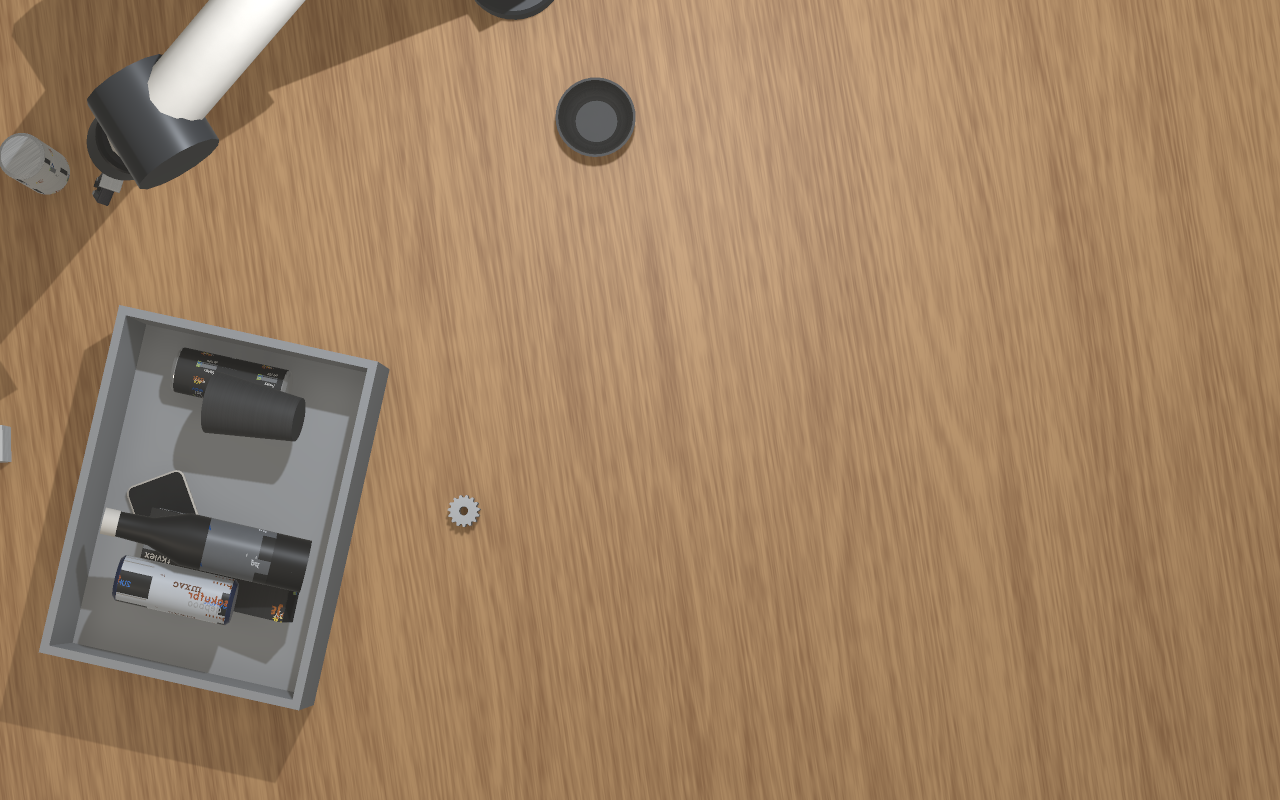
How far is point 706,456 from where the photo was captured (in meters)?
3.197

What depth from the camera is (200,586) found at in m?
3.077

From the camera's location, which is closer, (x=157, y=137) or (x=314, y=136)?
(x=157, y=137)

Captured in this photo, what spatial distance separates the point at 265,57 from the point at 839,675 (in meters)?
0.988

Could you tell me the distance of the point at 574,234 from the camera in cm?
321.6

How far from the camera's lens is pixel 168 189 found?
3.229 meters

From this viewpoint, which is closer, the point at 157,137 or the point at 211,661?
the point at 157,137

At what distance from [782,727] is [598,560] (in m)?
0.287

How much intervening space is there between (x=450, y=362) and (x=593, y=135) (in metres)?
0.314

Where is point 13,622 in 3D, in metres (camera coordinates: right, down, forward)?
(-0.730, 0.259, 3.201)

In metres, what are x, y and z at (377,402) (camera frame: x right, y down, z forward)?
(-0.303, 0.003, 3.165)

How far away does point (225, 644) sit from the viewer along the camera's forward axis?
319.2cm

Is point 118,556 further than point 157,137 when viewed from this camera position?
Yes

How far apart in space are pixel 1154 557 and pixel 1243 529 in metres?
0.108

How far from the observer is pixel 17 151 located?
309.9 cm

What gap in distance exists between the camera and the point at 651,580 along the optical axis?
3190 mm

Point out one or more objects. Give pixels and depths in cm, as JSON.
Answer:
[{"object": "bottle", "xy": [217, 546], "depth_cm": 305.5}]

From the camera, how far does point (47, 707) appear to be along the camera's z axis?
319.4 centimetres
